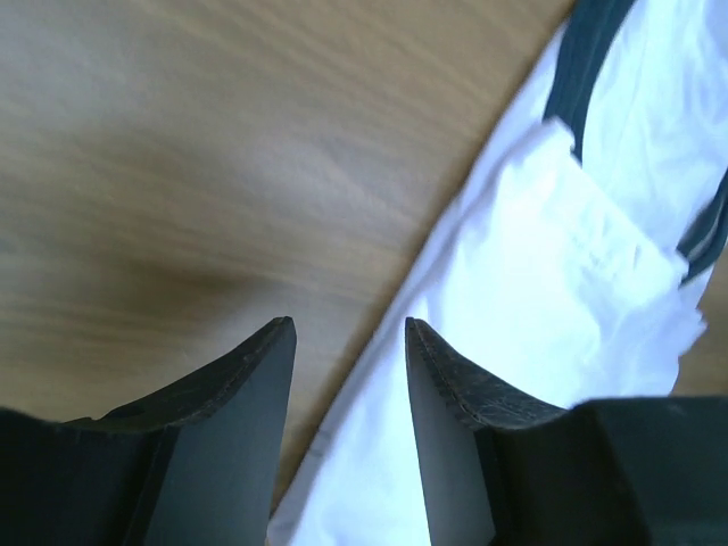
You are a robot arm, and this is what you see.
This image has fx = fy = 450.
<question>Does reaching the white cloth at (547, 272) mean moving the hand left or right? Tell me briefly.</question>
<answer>Right, judging by the image.</answer>
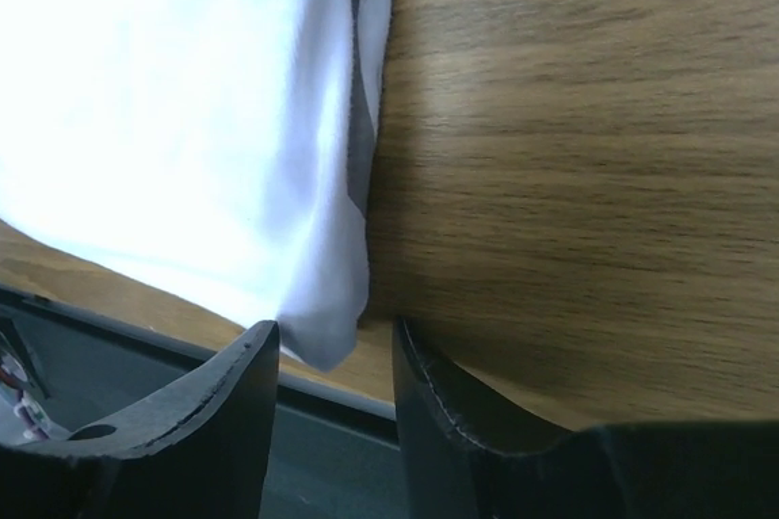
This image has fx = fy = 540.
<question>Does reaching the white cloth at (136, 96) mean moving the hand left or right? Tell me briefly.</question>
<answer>Left, judging by the image.</answer>
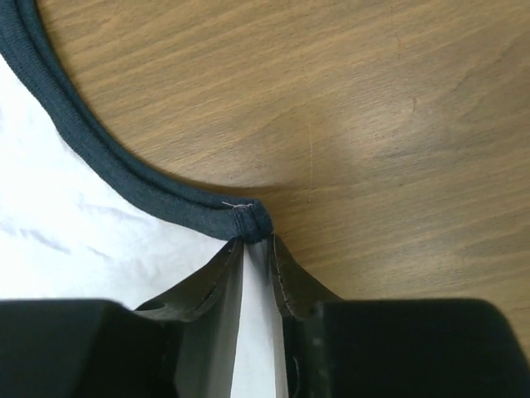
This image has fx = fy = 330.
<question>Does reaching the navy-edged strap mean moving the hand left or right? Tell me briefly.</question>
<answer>Left, judging by the image.</answer>
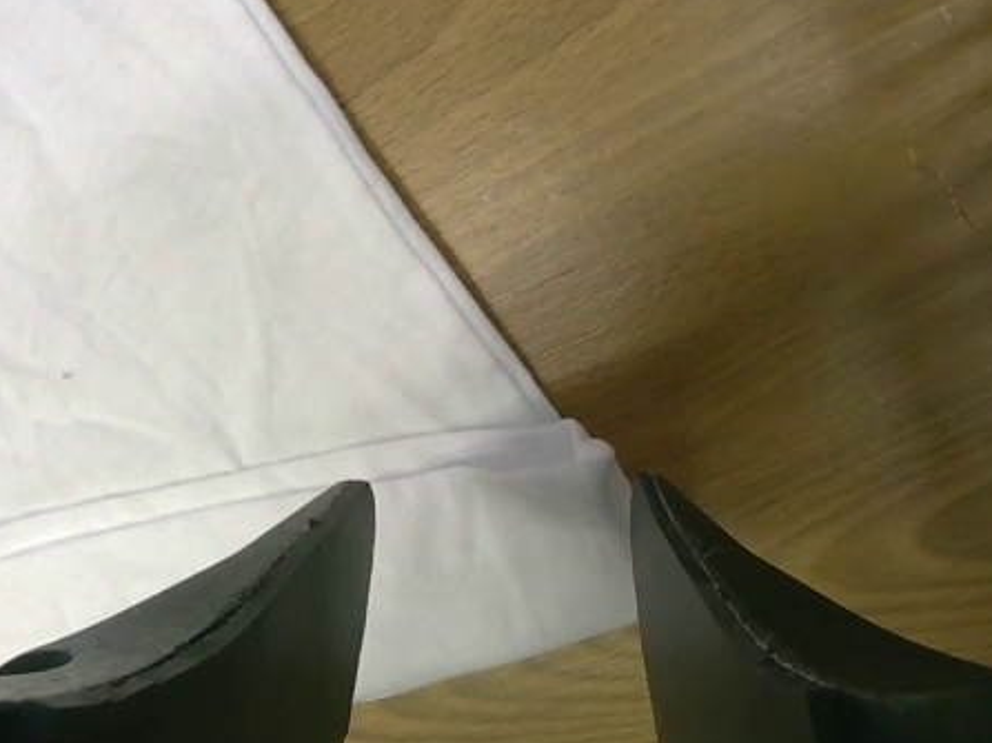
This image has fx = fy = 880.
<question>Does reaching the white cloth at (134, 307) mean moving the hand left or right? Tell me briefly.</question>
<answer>Left, judging by the image.</answer>
